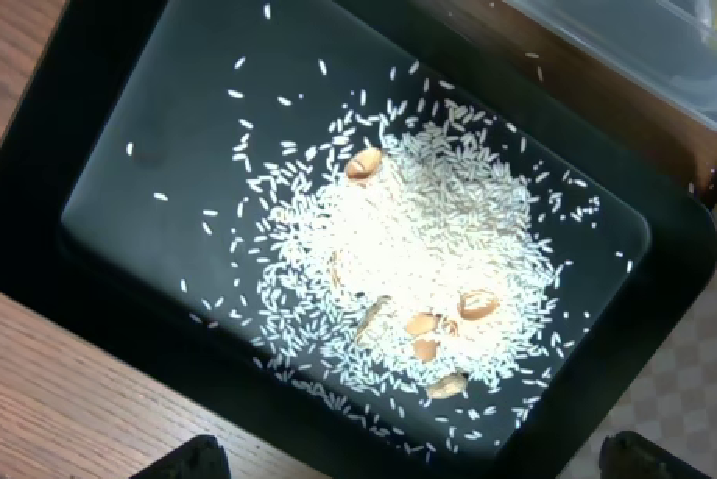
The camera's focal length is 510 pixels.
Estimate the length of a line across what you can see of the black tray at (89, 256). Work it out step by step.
Physical span ≈ 27.0 cm
Opposite edges: (44, 57), (626, 385)
Span in the image = √((626 − 44)² + (385 − 57)²) = 668 px
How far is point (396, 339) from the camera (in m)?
0.251
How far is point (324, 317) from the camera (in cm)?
24.9
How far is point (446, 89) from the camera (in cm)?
22.8
